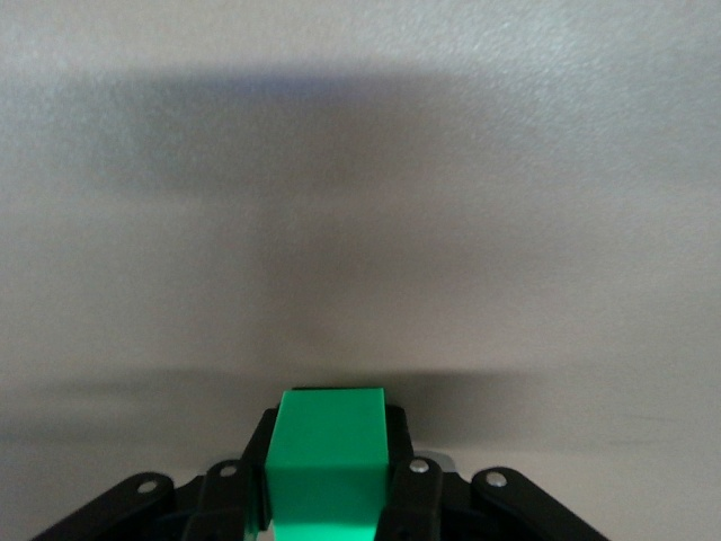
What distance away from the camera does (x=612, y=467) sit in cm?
15.3

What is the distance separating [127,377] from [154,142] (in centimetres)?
8.2

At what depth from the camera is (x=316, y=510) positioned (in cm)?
12.0

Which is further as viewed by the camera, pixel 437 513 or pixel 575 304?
pixel 575 304

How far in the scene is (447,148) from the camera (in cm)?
11.7

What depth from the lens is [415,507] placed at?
0.09 metres

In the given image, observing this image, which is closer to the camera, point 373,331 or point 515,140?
point 515,140

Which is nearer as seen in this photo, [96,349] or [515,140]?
[515,140]

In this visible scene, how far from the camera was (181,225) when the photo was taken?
0.425 feet

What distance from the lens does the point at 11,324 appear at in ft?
0.48

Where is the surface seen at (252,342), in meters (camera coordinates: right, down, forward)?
(-0.036, 0.023, 0.143)

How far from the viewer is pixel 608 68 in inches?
4.23

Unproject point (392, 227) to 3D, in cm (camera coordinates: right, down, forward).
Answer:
(0.8, -1.3, 12.6)

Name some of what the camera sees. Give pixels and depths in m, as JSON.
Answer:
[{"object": "green cube", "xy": [327, 464], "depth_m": 0.117}]

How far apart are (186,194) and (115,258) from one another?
0.03 metres

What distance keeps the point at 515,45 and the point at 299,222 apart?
0.07 m

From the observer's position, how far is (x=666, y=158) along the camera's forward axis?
115 millimetres

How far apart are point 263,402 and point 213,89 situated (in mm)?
101
